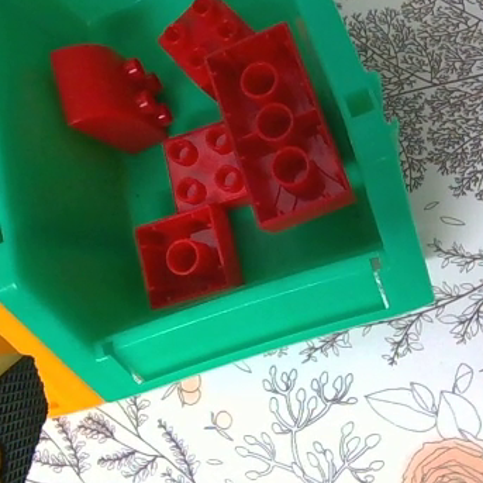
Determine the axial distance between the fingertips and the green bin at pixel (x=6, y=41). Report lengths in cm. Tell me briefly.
12.5 centimetres in the pointing direction.
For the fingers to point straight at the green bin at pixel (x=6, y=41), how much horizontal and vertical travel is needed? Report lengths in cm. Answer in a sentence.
You'd go 10.1 centimetres to the left and 3.0 centimetres up.
